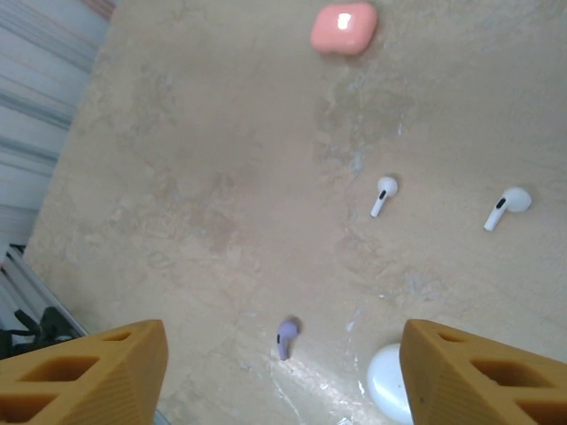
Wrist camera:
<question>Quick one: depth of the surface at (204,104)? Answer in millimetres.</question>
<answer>417 mm.</answer>
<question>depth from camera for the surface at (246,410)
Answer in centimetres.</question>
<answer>30.6 cm.</answer>
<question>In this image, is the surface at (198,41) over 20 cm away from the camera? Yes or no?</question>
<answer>Yes.</answer>
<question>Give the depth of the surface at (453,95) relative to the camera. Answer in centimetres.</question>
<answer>26.2 cm.</answer>
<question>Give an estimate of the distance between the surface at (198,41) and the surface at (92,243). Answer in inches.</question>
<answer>12.5 in.</answer>
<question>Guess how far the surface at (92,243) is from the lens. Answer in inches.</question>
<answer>19.4 in.</answer>
